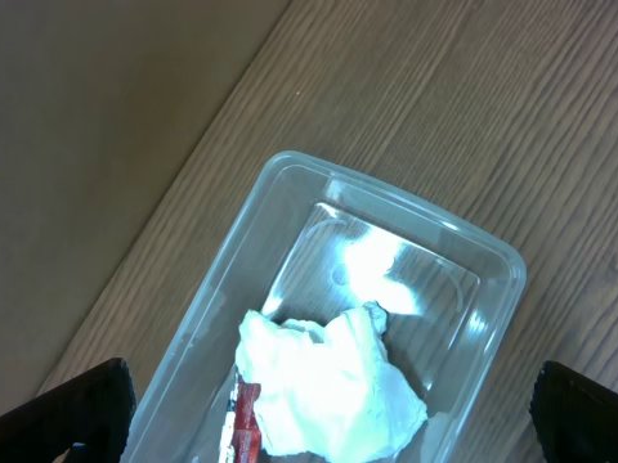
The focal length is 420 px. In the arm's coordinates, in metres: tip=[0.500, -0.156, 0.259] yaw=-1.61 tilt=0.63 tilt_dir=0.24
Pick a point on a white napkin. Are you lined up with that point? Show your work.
White napkin: pixel (339, 405)
Where the gripper would land, going straight down: (394, 326)
Offset right in the image ≈ -0.040 m
Offset up in the image ≈ -0.058 m
Image right, in the arm's axes = (cos(yaw), sin(yaw)) = (cos(-1.61), sin(-1.61)) = (-0.039, -0.999)
Image up, in the arm's axes = (-sin(yaw), cos(yaw)) = (0.999, -0.039)
Move = offset right · image right + offset up · image up = -0.040 · (-0.039, -0.999) + (-0.058) · (0.999, -0.039) = (-0.056, 0.042) m
New position = tip + move = (0.500, -0.156) + (-0.056, 0.042) = (0.444, -0.114) m
Distance to move = √((-0.056)² + 0.042²) = 0.070 m
Lined up (within 0.02 m)? 0.070 ≥ 0.02, so no
